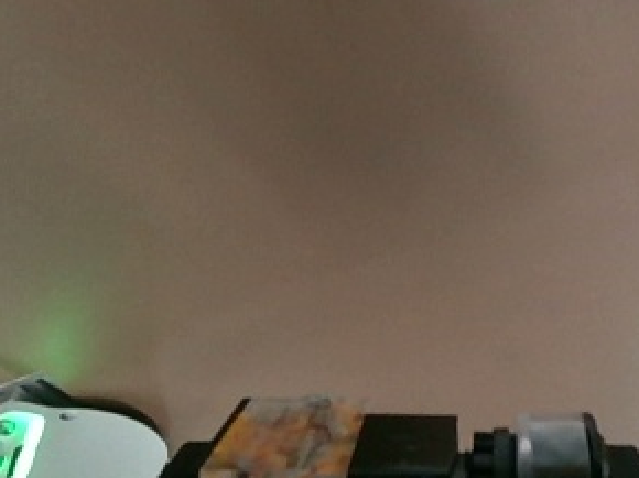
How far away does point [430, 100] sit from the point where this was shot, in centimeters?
About 52.4 centimeters.
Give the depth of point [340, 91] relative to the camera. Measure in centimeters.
About 52.1 centimeters.
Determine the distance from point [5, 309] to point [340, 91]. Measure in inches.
About 12.4 inches.
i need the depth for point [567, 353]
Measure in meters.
About 0.734 meters.
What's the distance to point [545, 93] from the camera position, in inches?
About 20.5 inches.
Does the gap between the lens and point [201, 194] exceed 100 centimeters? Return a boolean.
False
